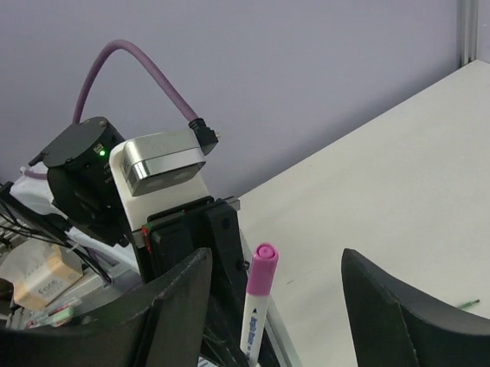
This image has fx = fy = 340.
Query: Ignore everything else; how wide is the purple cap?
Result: 0.012 meters
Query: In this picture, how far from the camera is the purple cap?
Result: 0.162 meters
